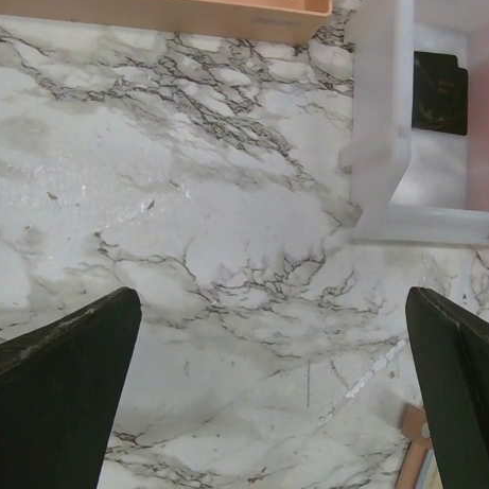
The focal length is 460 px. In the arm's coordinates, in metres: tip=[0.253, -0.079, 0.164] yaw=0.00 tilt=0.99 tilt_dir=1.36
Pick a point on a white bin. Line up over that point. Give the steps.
White bin: at (440, 192)
Going straight down, the gripper lands at: (208, 288)
Offset right in the image ~ 0.173 m
Offset up in the image ~ 0.072 m
Image right, in the arm's axes = (cos(yaw), sin(yaw)) = (cos(0.00), sin(0.00)) = (1.000, 0.000)
Image up, in the arm's axes = (-sin(yaw), cos(yaw)) = (0.000, 1.000)
Move = offset right * image right + offset up * image up = 0.173 * (1.000, 0.000) + 0.072 * (0.000, 1.000) = (0.173, 0.072) m
Target = tip + move = (0.253, -0.079) + (0.173, 0.072) = (0.426, -0.007) m
Distance to move = sqrt(0.173**2 + 0.072**2) = 0.187 m
Lined up already (within 0.02 m)? 0.187 >= 0.02, so no
